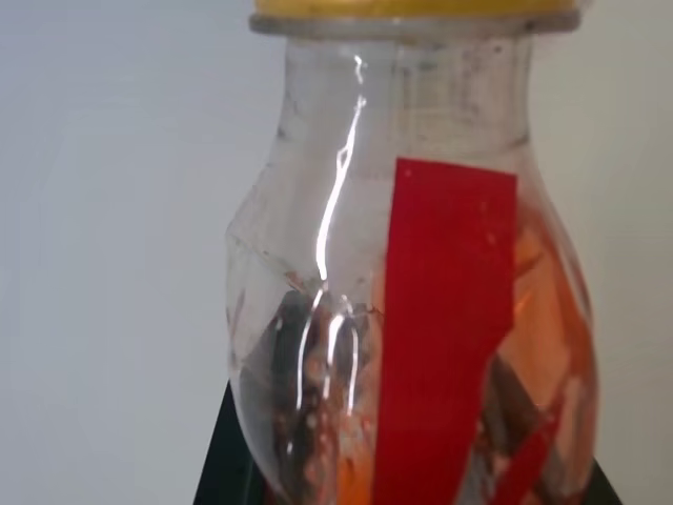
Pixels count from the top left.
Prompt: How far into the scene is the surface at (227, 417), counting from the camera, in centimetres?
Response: 6.8

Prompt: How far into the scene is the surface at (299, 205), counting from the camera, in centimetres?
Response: 19.9

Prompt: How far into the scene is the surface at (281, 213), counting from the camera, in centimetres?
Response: 20.2

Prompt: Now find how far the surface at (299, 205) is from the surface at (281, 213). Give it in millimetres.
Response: 10

